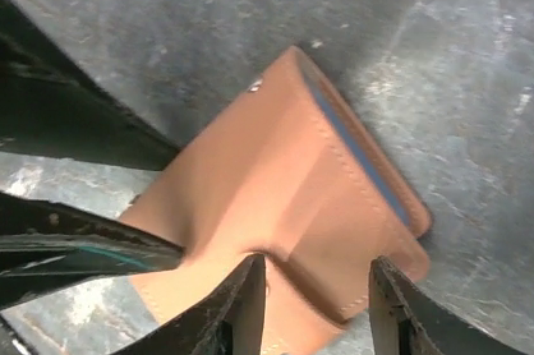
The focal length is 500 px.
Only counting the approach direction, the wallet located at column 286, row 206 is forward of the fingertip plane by 19 mm.
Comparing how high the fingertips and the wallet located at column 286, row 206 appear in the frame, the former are lower.
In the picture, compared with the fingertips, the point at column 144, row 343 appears lower.
